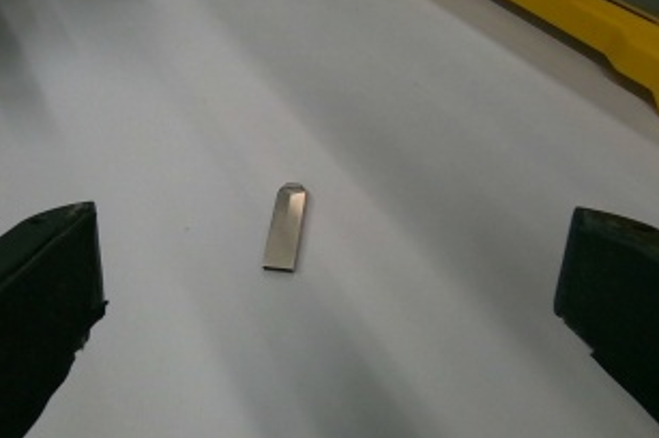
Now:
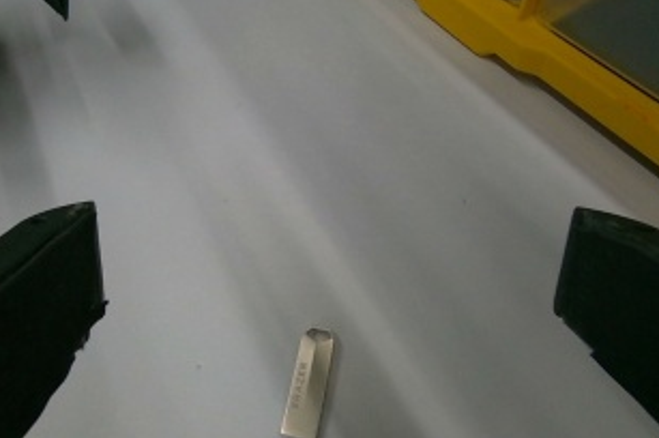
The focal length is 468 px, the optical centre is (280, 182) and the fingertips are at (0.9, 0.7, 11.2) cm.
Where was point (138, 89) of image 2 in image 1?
[121, 22]
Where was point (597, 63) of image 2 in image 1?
out of view
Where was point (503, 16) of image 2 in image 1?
out of view
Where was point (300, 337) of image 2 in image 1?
[276, 194]
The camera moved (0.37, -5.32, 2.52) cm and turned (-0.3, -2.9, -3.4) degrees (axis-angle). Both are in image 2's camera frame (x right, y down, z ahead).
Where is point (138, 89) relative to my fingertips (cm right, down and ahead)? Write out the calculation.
Same point in image 1: (121, 22)
Lens distortion: small
Without the rotation = (121, 22) rotated by (0.3, 2.9, 3.4) degrees = (156, 13)
Shift in y = 13 - 89 = -76 px
Pixels from centre = 13 - 182 = -169 px
Depth = (focal length * move down - pixels from centre * move ahead) / shift = (468 * (-5.32) - (-169) * 2.52) / (-76) = (-2489.76 - (-425.88)) / (-76) = -2063.88 / (-76) = 27.2 cm
Right of the camera = (x - centre x) * depth / focal length = (138 - 280) * 27.2 / 468 = -8.3 cm
Down from the camera = (y - centre y) * depth / focal length = (89 - 182) * 27.2 / 468 = -5.4 cm
From the fingertips = (right, down, depth) - fingertips = (-8.3, -5.4, 27.2) - (0.9, 0.7, 11.2) = (-9.2, -6.1, 16.0) cm
Between the fingers? no
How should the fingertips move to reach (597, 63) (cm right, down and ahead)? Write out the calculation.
Same point in image 1: out of view, so can't triangulate
Depth by eye: about 19.9 cm
Right of the camera = (x - centre x) * depth / focal length = (597 - 280) * 19.9 / 468 = 13.5 cm
Down from the camera = (y - centre y) * depth / focal length = (63 - 182) * 19.9 / 468 = -5.1 cm
From the fingertips = (right, down, depth) - fingertips = (13.5, -5.1, 19.9) - (0.9, 0.7, 11.2) = (12.6, -5.8, 8.7) cm
Between the fingers? no
